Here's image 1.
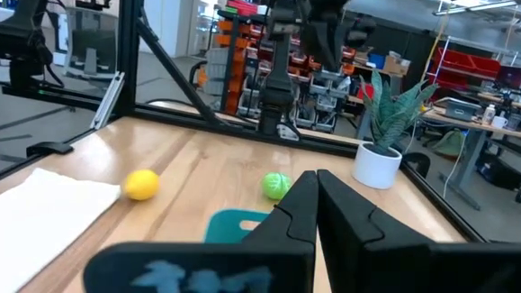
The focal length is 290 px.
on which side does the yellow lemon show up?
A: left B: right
A

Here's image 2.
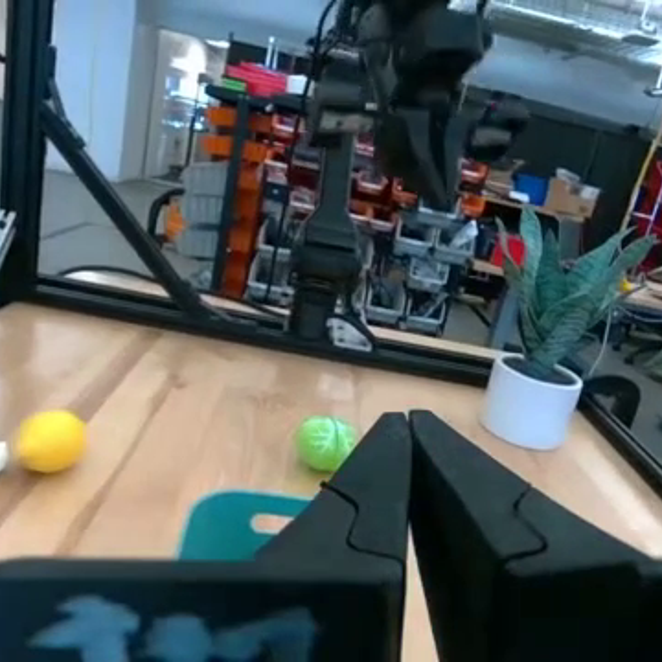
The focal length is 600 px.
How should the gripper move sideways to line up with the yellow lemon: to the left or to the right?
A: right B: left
B

